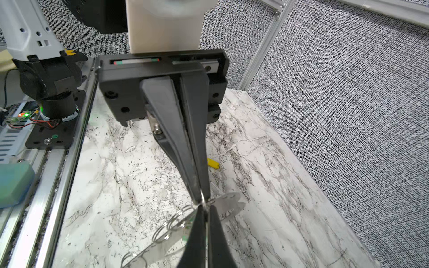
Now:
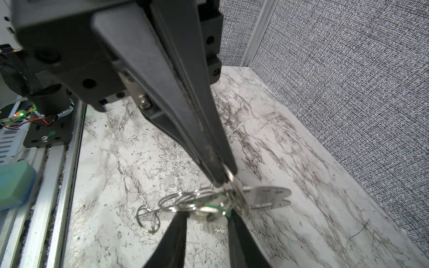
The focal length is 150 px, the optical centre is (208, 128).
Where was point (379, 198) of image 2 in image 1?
[356, 229]
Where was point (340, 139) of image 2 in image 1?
[324, 169]
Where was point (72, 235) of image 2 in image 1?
[63, 240]
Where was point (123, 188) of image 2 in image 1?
[117, 197]
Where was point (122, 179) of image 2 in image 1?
[117, 188]
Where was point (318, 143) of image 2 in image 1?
[304, 170]
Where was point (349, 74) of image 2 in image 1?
[333, 110]
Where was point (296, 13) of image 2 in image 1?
[290, 51]
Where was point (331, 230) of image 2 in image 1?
[310, 256]
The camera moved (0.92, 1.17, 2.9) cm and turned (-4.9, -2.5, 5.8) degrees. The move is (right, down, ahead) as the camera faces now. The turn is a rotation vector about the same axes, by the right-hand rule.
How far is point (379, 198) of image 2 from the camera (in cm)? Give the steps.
Same point in image 1: (356, 229)
Lens distortion: small, but non-square pixels can throw off triangulation
Depth by eye ≈ 44.4 cm
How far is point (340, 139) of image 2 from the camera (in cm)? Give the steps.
Same point in image 1: (324, 169)
Lens distortion: small
With the camera's turn undone = (324, 169) rotated by (4.9, 2.5, -5.8) degrees = (336, 144)
Shift in y = 144 − 139 = 5 px, too small to triangulate
Depth by eye ≈ 51.9 cm
